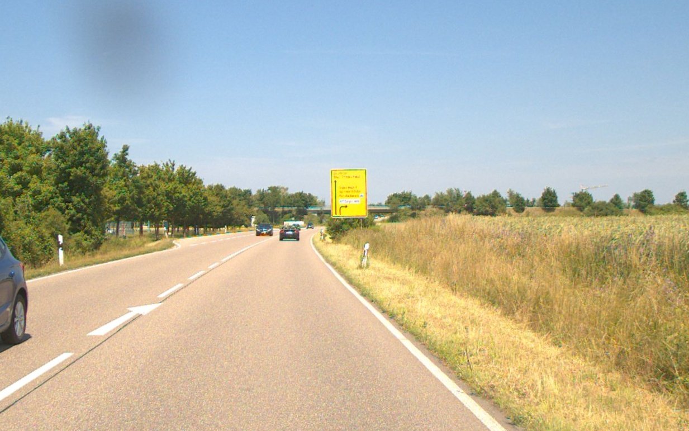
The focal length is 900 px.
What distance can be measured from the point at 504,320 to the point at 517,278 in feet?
4.43

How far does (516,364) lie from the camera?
33.1 ft

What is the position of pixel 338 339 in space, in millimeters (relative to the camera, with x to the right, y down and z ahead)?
(-84, 1580, 12098)

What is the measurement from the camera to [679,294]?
11.6 meters

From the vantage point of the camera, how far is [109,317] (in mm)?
14288

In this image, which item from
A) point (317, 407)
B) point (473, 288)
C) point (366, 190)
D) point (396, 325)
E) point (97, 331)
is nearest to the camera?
point (317, 407)

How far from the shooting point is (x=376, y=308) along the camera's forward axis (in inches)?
654

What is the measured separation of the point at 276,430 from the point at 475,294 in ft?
43.7

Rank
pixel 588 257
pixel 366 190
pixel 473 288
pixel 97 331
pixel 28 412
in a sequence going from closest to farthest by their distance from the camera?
1. pixel 28 412
2. pixel 97 331
3. pixel 588 257
4. pixel 473 288
5. pixel 366 190

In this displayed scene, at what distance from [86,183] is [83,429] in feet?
117

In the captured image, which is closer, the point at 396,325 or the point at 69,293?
the point at 396,325

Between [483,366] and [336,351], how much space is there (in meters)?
2.10

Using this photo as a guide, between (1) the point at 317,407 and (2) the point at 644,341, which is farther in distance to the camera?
(2) the point at 644,341

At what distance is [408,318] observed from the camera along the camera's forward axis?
556 inches

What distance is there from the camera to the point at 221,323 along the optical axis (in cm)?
1384

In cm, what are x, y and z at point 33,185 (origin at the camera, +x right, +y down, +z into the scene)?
(-1397, -128, 3978)

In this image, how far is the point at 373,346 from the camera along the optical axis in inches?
451

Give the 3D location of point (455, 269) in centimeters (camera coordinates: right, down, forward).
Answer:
(272, 126, 2241)

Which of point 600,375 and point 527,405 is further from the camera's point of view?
point 600,375

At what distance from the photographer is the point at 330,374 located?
9294 millimetres

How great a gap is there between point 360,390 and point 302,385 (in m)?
0.57

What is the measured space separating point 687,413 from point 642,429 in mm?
1453

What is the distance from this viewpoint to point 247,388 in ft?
27.4
